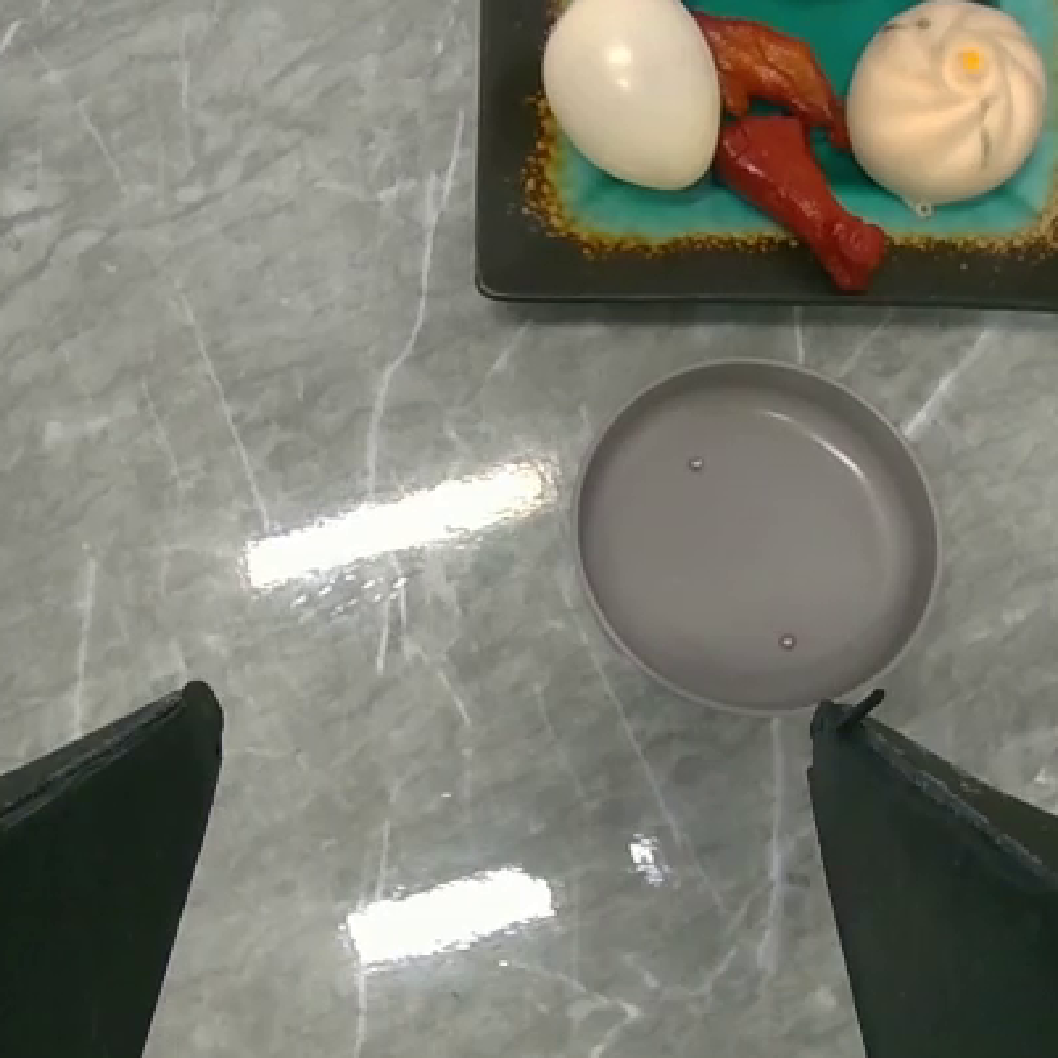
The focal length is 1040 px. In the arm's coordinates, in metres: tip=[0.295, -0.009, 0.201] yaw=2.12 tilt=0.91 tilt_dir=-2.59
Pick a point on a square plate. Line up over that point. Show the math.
Square plate: pixel (565, 233)
Where the gripper would land: (542, 670)
Error right in the image: about 0.006 m
Error up in the image: about 0.137 m
Image right, in the arm's axes = (cos(yaw), sin(yaw)) = (cos(2.12), sin(2.12)) = (-0.522, 0.853)
Image up, in the arm's axes = (-sin(yaw), cos(yaw)) = (-0.853, -0.522)
Move = error right * image right + error up * image up = 0.006 * (-0.522, 0.853) + 0.137 * (-0.853, -0.522) = (-0.120, -0.066) m
New position = tip + move = (0.295, -0.009) + (-0.120, -0.066) = (0.175, -0.075) m
Length of the move = sqrt((-0.120)^2 + (-0.066)^2) = 0.137 m
Already lined up (within 0.02 m)? 0.137 >= 0.02, so no
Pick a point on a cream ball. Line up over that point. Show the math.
Cream ball: pixel (945, 88)
Where the gripper would land: (542, 670)
Error right in the image: about 0.116 m
Error up in the image: about 0.170 m
Image right, in the arm's axes = (cos(yaw), sin(yaw)) = (cos(2.12), sin(2.12)) = (-0.522, 0.853)
Image up, in the arm's axes = (-sin(yaw), cos(yaw)) = (-0.853, -0.522)
Move = error right * image right + error up * image up = 0.116 * (-0.522, 0.853) + 0.170 * (-0.853, -0.522) = (-0.206, 0.010) m
New position = tip + move = (0.295, -0.009) + (-0.206, 0.010) = (0.089, 0.001) m
Length of the move = sqrt((-0.206)^2 + 0.010^2) = 0.206 m
Already lined up (within 0.02 m)? 0.206 >= 0.02, so no
